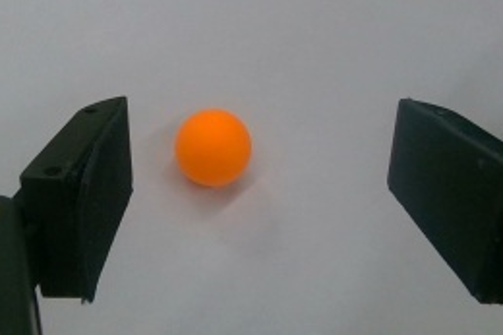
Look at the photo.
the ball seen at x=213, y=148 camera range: 0.21 metres
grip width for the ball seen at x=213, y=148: 0.04 metres
